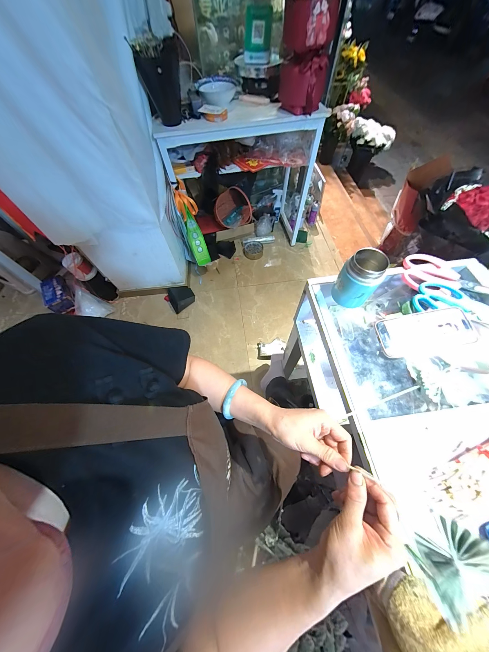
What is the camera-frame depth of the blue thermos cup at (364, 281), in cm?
40.2
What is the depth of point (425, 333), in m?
0.376
